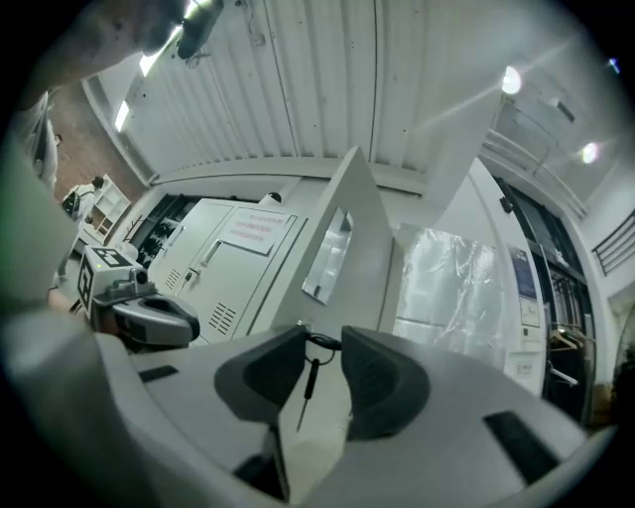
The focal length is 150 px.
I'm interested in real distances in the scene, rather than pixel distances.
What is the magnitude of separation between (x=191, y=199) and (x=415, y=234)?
348.9 cm

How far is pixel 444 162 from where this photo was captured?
737 mm

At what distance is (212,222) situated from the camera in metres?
0.496

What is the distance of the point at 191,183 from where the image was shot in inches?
73.17

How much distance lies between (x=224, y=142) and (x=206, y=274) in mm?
1970

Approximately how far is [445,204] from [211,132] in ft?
8.618

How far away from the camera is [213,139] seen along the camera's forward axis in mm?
1389

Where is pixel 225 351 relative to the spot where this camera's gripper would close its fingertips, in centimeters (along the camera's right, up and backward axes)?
(-4.0, 0.5, 5.0)

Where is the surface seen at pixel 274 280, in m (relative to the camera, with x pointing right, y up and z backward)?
(-0.119, -0.070, -0.356)

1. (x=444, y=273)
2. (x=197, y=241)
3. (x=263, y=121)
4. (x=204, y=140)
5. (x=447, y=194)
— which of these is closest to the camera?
(x=444, y=273)

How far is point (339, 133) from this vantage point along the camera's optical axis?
1.073 metres

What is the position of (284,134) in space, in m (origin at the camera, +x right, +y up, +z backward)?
(-0.372, 1.139, -1.206)

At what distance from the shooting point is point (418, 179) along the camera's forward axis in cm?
104.8

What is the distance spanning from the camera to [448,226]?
922mm

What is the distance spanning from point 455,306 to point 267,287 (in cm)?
50.8

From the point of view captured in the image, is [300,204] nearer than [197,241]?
No

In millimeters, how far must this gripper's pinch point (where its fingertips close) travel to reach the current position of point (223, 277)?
374

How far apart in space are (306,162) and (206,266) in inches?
51.64

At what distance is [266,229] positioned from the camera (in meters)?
0.438

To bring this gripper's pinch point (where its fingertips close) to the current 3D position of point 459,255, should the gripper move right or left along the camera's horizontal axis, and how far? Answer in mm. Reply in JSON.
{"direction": "right", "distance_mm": 464}

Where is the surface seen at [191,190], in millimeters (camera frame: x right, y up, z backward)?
(-2320, 1105, -2044)

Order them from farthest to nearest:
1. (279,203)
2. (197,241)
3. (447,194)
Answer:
(447,194)
(279,203)
(197,241)

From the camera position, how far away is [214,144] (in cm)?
145.8

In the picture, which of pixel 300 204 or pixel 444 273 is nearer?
pixel 444 273

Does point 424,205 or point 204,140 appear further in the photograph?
point 204,140

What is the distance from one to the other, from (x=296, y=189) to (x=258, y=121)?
0.829m

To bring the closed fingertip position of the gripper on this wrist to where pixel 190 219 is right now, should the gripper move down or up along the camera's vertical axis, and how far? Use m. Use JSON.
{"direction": "up", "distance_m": 0.198}
